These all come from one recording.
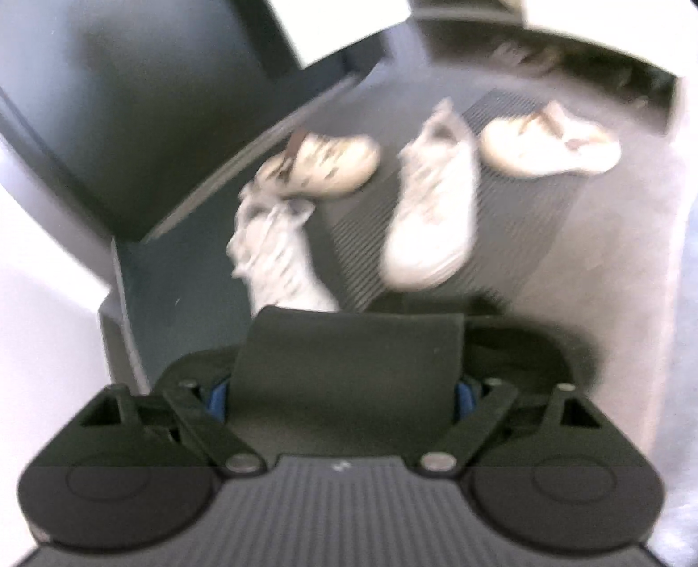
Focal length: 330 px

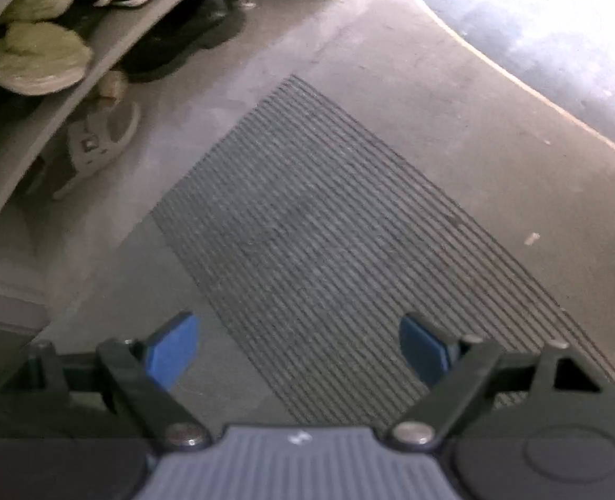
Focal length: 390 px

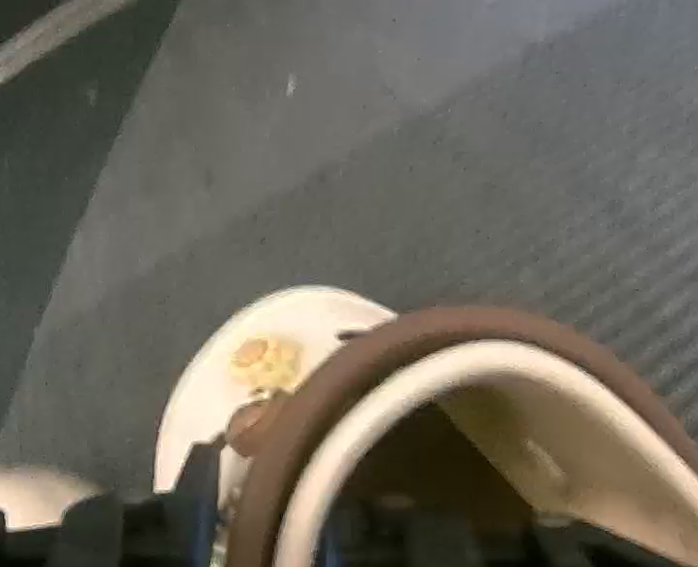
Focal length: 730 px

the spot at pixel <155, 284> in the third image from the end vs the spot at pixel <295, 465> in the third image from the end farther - The spot at pixel <155, 284> in the third image from the end.
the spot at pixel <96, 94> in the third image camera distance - 49 cm.
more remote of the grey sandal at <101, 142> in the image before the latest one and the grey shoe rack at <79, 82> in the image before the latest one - The grey sandal.
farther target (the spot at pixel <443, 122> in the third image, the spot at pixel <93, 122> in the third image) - The spot at pixel <93, 122> in the third image.
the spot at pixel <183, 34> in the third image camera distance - 50 cm.
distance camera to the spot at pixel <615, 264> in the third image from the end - 34 cm.
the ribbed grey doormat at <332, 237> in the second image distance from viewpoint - 48 cm.
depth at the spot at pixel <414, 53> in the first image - 81 cm.
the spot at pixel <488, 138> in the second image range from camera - 44 cm.
